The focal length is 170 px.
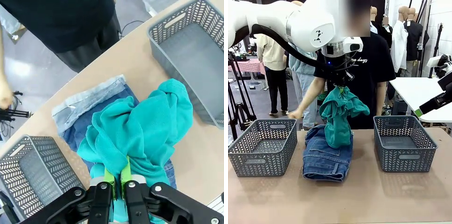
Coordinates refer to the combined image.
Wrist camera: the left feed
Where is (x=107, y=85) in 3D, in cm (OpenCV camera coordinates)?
(-1.4, -7.7, 48.7)

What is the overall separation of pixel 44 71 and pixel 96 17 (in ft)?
4.09

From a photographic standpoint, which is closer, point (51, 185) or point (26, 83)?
point (51, 185)

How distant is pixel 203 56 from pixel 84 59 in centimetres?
50.2

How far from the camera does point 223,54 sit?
0.43m

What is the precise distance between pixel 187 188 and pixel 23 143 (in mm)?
524

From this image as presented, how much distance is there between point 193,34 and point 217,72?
14.2cm

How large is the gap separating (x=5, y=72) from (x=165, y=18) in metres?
2.00

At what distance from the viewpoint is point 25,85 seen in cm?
164.0

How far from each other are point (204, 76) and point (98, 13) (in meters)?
0.41

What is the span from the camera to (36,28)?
465mm

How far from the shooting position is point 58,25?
472mm

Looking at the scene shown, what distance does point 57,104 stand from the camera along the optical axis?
1.811 feet

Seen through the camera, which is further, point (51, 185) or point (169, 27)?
point (51, 185)

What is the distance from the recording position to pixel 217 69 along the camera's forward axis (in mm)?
437

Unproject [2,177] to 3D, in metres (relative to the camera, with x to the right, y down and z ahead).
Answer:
(-0.378, 0.225, 0.468)

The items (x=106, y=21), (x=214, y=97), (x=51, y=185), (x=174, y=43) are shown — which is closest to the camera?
(x=214, y=97)

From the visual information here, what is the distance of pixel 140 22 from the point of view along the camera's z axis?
141.1cm

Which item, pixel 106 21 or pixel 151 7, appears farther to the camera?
pixel 151 7

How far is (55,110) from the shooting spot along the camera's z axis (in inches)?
20.02

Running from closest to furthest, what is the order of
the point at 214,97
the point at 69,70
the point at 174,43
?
the point at 214,97, the point at 174,43, the point at 69,70

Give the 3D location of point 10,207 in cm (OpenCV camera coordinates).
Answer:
(-124.3, 117.7, 156.8)

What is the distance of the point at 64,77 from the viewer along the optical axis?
153.3 centimetres
